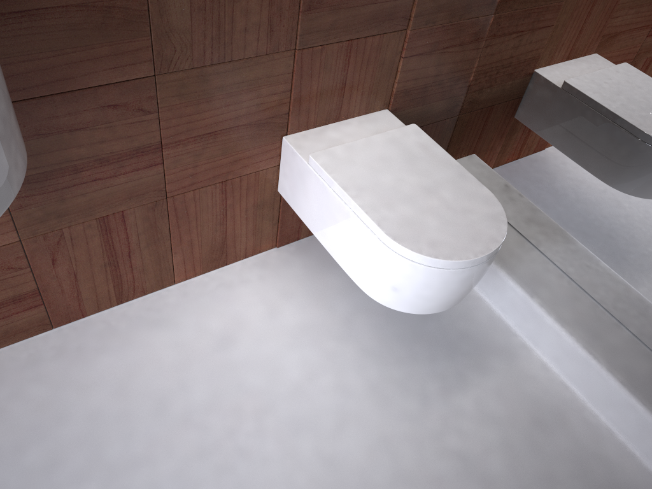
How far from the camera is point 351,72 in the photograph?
4.49 feet

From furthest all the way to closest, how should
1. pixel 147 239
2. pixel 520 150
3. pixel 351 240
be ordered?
pixel 520 150 → pixel 147 239 → pixel 351 240

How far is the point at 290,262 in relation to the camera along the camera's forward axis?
5.43 feet

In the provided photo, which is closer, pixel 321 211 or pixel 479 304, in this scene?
pixel 321 211

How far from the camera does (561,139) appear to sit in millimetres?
1455

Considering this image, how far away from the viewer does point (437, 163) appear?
1.35 meters

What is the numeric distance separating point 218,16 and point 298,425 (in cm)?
90

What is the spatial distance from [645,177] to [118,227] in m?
1.22

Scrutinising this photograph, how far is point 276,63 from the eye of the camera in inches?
48.4

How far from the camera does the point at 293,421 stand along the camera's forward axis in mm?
1316

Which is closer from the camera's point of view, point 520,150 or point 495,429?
point 495,429

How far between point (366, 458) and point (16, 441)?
2.48 feet

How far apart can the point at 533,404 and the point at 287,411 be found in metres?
0.62

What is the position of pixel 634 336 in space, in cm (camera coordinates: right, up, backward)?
(80, -24, -147)

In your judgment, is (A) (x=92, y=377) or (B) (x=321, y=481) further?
(A) (x=92, y=377)

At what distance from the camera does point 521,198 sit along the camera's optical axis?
163 centimetres

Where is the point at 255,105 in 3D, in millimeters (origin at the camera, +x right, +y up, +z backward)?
(-160, 314, -1275)

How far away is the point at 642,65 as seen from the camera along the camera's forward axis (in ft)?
4.02

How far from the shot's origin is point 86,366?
1342 mm

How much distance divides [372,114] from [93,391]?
973mm

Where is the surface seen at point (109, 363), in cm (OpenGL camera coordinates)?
(-52, -29, -136)

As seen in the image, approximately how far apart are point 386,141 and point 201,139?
0.44 meters

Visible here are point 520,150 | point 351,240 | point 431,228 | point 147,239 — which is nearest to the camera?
point 431,228
